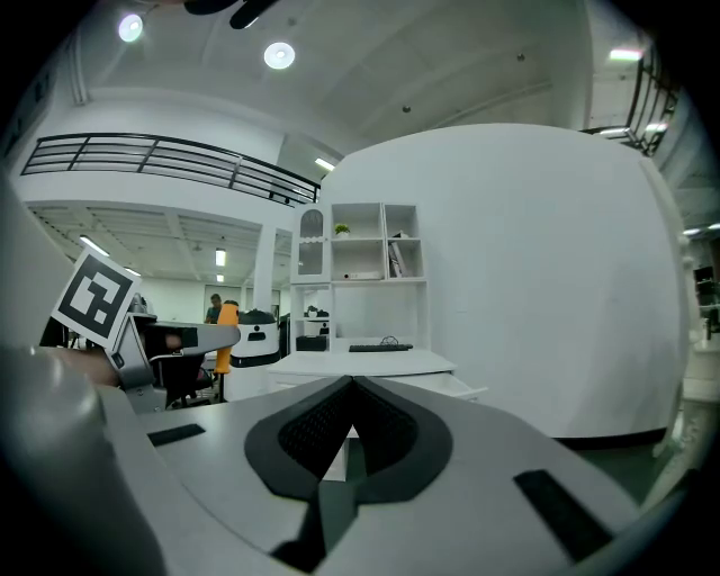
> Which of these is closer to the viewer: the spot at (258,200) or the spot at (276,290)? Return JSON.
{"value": "spot at (258,200)"}
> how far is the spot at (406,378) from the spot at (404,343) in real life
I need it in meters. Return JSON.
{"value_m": 0.54}
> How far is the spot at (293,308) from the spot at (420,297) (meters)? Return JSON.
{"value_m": 0.96}
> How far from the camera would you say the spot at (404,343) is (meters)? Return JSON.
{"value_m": 1.33}
